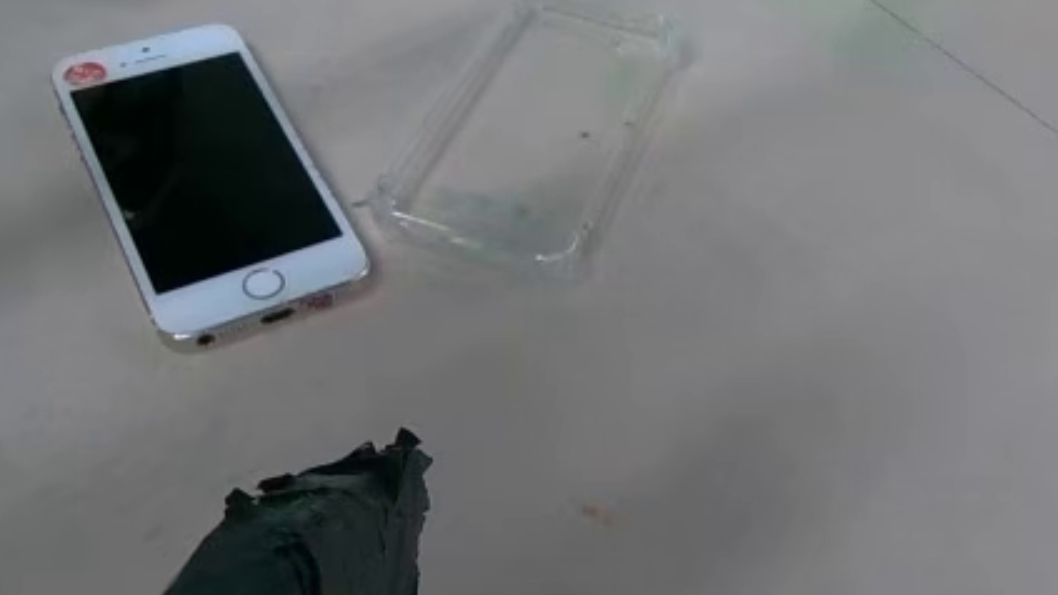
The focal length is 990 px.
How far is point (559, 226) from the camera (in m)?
0.28
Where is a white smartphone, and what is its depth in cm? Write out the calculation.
Location: (238, 241)
Endpoints: (111, 219), (300, 138)
Size in the image = √((300 - 111)² + (219 - 138)²) = 206 px
True size ≈ 5.7 cm
Distance from the camera = focal length × true size / size in the image = 990 × 5.7 / 206 = 27.4 cm
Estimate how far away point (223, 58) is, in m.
0.31
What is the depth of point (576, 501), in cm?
23.2
